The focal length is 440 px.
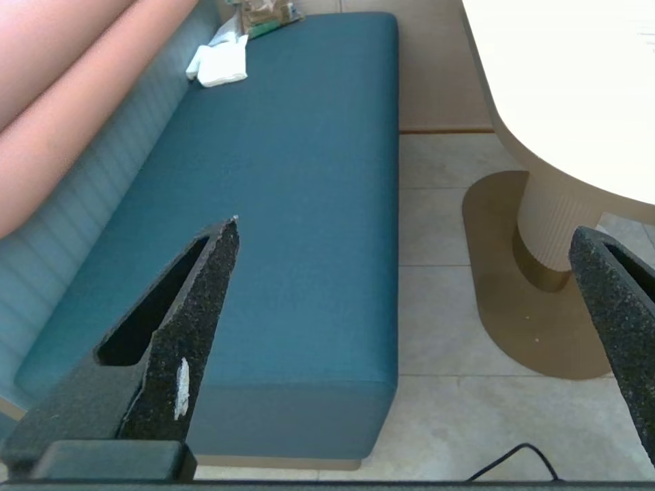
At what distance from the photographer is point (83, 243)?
71.0 centimetres

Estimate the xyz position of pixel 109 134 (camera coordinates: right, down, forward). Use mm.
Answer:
(-370, -190, 789)

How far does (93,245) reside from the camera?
72.9 centimetres

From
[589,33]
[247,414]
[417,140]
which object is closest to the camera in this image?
[589,33]

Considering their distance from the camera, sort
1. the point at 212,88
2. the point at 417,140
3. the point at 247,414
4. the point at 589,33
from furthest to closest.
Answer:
the point at 417,140
the point at 212,88
the point at 247,414
the point at 589,33

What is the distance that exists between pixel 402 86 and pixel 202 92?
0.693 metres

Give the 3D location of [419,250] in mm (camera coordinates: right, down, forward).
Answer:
(256, 14, 1222)

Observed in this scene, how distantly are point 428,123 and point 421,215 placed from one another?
418 millimetres

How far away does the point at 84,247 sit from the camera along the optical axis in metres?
0.712

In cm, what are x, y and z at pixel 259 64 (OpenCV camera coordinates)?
(-16.3, -44.0, 109.8)

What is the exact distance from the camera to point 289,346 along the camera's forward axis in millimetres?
573

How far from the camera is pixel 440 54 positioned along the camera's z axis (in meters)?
1.346

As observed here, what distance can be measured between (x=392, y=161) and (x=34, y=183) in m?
0.550

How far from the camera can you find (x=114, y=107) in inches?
29.13

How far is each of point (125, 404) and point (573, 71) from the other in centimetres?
51.2

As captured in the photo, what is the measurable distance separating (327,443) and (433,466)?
277 millimetres

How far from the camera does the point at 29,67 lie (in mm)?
595

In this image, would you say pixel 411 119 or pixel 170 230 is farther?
pixel 411 119

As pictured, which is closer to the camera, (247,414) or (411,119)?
(247,414)

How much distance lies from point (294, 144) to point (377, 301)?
0.390 m

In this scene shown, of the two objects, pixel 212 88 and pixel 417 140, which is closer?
pixel 212 88

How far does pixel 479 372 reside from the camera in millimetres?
975

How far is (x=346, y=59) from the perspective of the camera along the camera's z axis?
3.516ft
